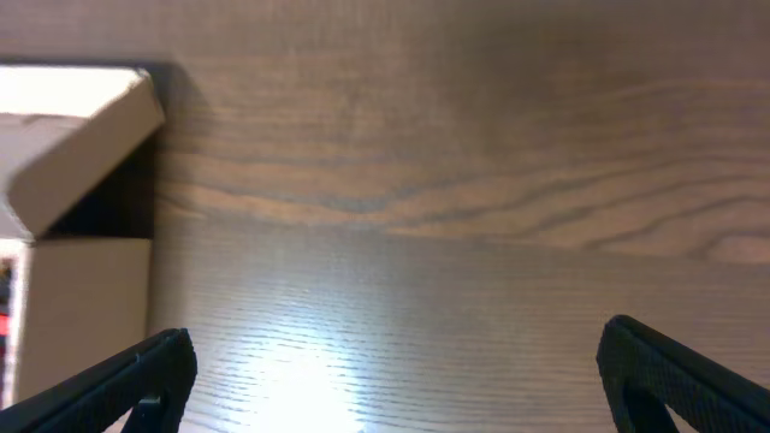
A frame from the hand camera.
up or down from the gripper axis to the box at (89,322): down
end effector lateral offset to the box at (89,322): 7.6 in left
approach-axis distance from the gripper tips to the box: 5.1 in
